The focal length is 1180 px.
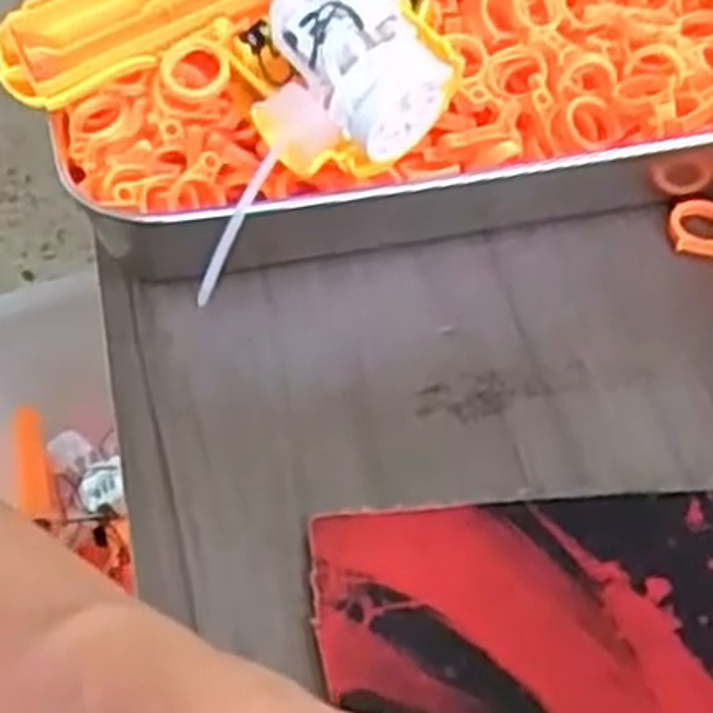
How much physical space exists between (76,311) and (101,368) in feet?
0.12

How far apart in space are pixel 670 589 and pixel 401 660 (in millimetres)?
89

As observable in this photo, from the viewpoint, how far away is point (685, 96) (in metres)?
0.46

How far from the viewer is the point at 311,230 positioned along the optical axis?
0.45 meters

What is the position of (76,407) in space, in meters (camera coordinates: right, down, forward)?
(-0.174, 0.032, 0.721)

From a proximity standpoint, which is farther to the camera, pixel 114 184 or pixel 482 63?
pixel 482 63

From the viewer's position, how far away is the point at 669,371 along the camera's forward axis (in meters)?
0.43

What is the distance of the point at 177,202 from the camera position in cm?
41.1

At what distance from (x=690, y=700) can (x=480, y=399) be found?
0.12m

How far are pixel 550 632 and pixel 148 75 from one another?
0.798ft

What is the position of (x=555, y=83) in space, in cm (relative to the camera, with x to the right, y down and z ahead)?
(7.7, -10.7, 46.2)

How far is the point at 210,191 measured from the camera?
419mm

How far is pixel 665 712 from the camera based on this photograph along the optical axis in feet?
1.18

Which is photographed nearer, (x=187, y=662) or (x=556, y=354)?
(x=187, y=662)

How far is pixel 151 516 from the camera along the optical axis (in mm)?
406

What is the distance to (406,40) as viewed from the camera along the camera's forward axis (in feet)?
1.32

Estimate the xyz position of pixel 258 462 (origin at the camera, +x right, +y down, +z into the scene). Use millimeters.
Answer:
(-34, 36, 402)

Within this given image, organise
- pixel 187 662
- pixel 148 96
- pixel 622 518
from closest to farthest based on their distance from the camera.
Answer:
pixel 187 662 < pixel 622 518 < pixel 148 96

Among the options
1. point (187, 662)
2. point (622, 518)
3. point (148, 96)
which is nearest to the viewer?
point (187, 662)

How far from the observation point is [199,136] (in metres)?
0.43

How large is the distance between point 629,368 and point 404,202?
0.10 m

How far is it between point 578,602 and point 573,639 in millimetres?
12

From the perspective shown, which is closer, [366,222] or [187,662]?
[187,662]
